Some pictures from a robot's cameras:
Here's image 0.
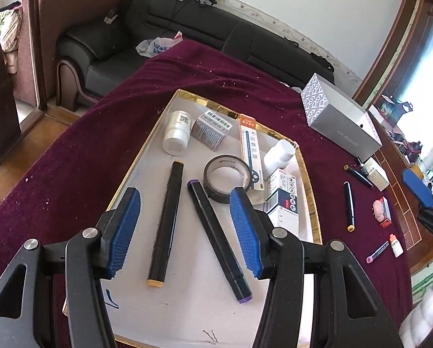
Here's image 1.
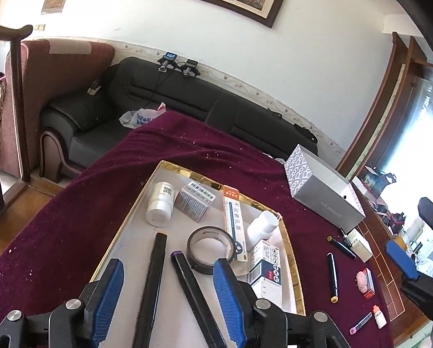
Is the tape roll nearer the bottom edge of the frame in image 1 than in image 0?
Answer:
yes
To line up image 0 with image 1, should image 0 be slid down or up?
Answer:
down
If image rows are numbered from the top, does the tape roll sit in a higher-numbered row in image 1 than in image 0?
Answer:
yes
